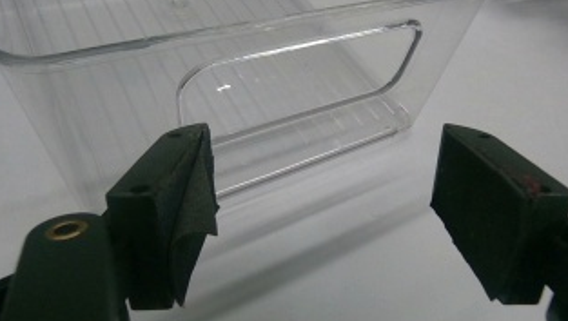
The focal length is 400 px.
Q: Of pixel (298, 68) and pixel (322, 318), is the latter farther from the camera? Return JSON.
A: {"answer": false}
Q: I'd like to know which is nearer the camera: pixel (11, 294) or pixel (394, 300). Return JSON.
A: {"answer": "pixel (11, 294)"}
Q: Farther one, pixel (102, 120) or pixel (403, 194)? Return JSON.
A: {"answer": "pixel (403, 194)"}
